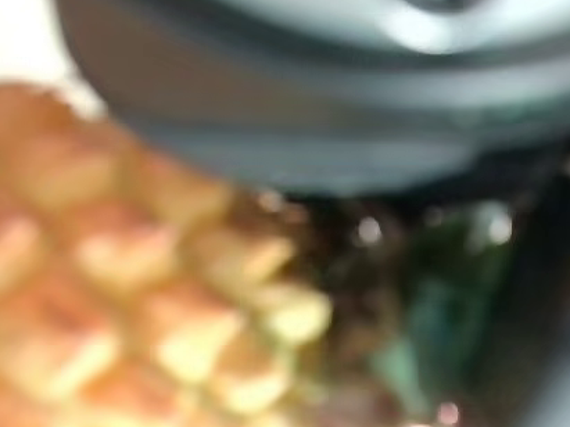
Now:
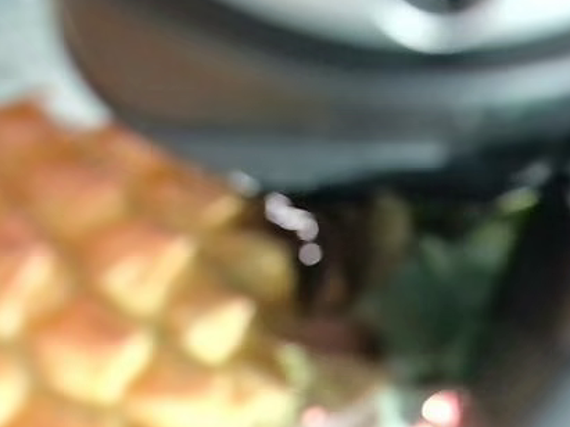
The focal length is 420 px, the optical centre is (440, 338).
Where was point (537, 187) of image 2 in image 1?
on the gripper
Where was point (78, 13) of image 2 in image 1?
on the gripper
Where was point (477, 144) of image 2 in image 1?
on the gripper
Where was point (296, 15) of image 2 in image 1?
on the gripper
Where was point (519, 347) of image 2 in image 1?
on the gripper
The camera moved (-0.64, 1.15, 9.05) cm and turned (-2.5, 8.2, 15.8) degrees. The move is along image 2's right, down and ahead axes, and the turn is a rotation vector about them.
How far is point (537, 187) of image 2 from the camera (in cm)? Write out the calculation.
In image 1: it moves with the camera, so can't triangulate
Estimated depth ≈ 6.5 cm
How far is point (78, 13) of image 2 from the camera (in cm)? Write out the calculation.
In image 1: it moves with the camera, so can't triangulate
Estimated depth ≈ 4.1 cm
